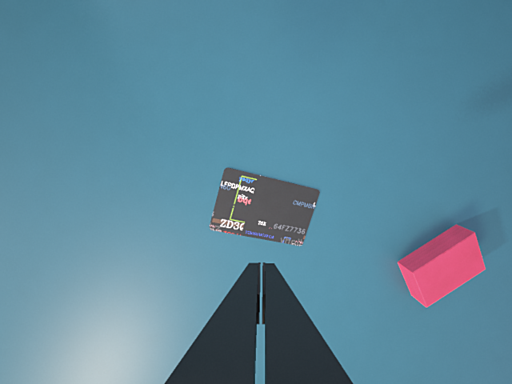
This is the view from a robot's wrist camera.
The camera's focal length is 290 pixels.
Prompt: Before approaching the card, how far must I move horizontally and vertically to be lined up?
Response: Move 0.1 centimeters right and 0.5 centimeters up to align with the card.

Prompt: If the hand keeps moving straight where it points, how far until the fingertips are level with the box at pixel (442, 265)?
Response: Still 12.9 centimeters.

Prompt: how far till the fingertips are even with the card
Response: That'd be 10.6 centimeters.

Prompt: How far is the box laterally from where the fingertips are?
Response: 17.2 centimeters right, roughly.

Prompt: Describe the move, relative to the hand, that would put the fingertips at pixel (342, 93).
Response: Go 6.4 centimeters right, 9.8 centimeters up and 11.8 centimeters forward.

